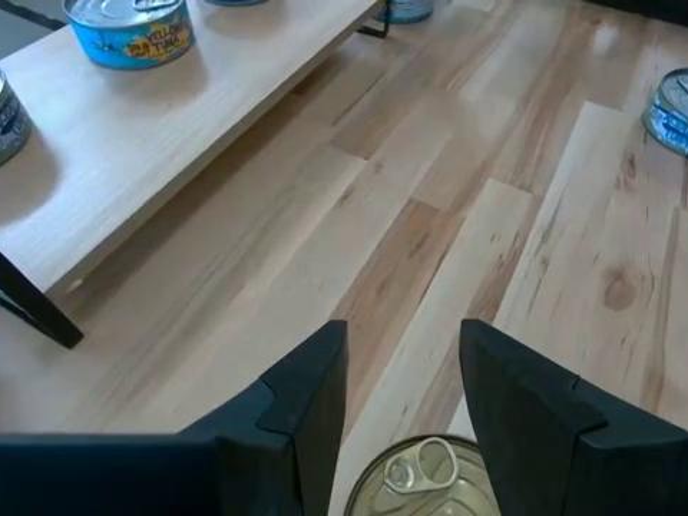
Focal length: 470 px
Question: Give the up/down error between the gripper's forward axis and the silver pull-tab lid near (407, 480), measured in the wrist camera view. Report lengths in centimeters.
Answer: 10.2 down

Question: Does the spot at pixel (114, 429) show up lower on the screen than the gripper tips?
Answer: yes

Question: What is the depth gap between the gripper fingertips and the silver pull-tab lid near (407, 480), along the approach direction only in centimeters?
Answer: 5.9

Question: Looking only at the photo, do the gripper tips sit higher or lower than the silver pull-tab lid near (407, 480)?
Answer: higher

